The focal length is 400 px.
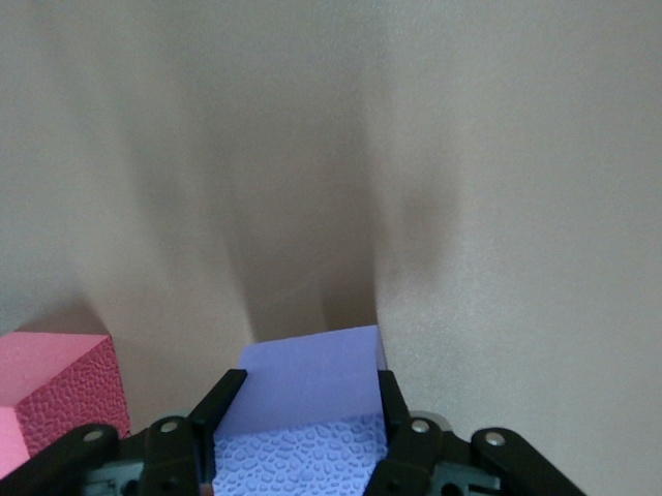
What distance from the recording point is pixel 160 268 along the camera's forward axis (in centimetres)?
19.7

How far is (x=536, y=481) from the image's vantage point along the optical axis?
90mm

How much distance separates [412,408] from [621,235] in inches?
4.92

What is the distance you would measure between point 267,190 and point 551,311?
5.55 inches

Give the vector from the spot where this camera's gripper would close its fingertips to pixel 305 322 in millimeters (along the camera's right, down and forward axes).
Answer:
(-4, -28, 33)

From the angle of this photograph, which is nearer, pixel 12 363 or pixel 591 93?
pixel 591 93

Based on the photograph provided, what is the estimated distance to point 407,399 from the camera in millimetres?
203

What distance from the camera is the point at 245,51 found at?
16.6cm

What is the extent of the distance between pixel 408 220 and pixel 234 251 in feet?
0.270

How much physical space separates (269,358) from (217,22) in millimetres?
140

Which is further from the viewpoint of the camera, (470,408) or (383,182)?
(470,408)

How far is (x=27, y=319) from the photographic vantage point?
215mm

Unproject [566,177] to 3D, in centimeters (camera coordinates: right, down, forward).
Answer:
(9.7, -3.1, 16.6)

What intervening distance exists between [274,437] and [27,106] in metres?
0.184

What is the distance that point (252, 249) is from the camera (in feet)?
0.621

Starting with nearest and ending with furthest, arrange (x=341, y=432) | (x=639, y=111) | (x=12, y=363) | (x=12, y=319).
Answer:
(x=341, y=432) < (x=639, y=111) < (x=12, y=363) < (x=12, y=319)

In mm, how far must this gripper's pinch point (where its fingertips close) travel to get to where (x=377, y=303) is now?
55

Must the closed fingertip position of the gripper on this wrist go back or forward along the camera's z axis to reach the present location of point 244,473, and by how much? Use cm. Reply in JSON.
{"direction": "back", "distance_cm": 4.2}

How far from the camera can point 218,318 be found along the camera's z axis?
20.2 cm

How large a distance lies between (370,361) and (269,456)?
0.049 meters

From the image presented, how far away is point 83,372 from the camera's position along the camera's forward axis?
0.191 meters

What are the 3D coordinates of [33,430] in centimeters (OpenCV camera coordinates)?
(-12.3, 7.3, 16.3)

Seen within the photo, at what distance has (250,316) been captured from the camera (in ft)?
0.654

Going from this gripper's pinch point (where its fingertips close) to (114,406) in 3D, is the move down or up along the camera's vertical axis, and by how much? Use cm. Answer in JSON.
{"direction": "down", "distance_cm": 2.0}

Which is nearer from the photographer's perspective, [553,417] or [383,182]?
[383,182]

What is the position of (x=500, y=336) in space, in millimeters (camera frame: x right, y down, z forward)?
(78, 40, 188)

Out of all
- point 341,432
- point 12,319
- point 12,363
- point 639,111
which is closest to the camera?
point 341,432
